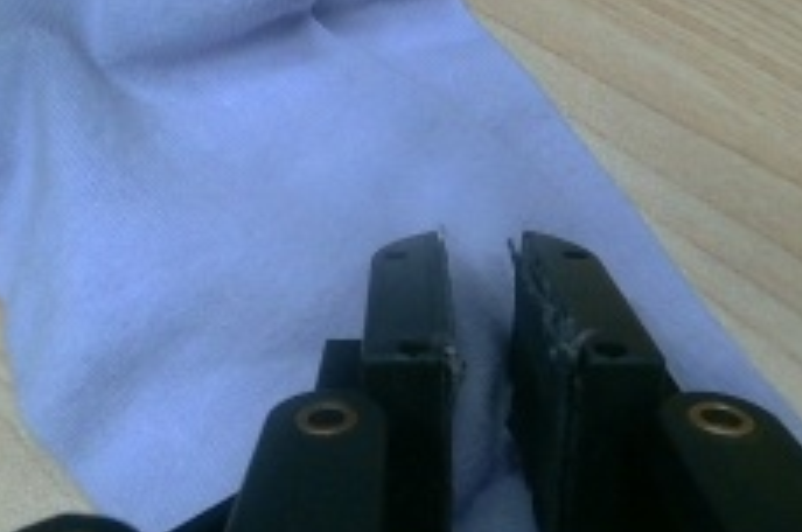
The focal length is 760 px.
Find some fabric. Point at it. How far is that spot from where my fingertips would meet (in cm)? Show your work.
Where the fingertips would meet: at (461, 313), depth: about 11.2 cm
Fabric: at (169, 89), depth: about 12.1 cm
Forward = object depth - fingertip depth = 12.1 - 11.2 = 0.9 cm
Right of the fingertips: about -4.6 cm
Down from the fingertips: about -3.5 cm
Straight-line distance = sqrt(forward^2 + right^2 + down^2) = sqrt(0.9^2 + (-4.6)^2 + (-3.5)^2) = 5.8 cm
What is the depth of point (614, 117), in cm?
13.0
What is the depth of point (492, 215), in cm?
10.7
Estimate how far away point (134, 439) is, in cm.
9.5
